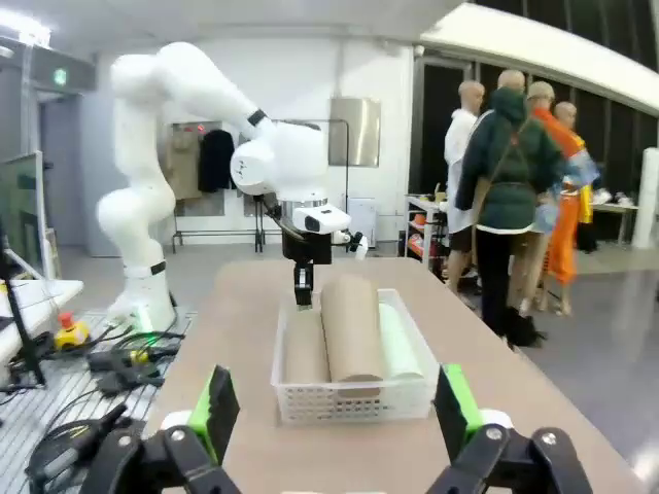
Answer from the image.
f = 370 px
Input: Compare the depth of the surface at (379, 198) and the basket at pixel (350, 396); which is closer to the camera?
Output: the basket at pixel (350, 396)
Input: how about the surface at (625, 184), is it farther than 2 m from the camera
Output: yes
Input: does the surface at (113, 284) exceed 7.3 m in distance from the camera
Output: no
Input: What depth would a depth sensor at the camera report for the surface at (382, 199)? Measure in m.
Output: 4.21 m
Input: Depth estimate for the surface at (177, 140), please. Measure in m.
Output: 3.55 m
